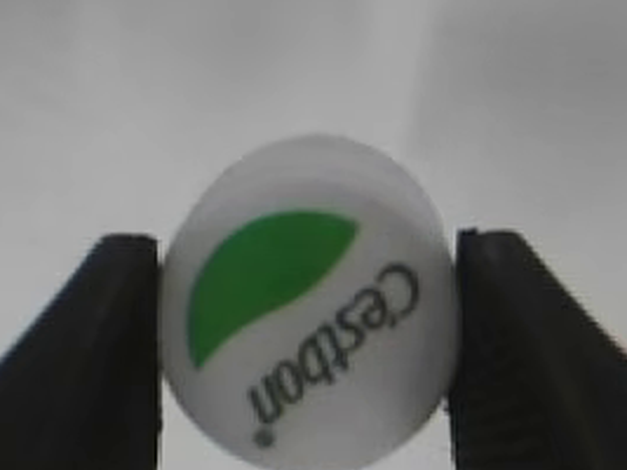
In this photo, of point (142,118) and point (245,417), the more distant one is point (142,118).
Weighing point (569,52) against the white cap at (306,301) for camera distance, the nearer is the white cap at (306,301).
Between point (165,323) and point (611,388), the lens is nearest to point (611,388).
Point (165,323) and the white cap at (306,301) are 1.4cm apart.
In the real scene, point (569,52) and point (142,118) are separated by 5.8cm, point to point.
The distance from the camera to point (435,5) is 14.9cm.
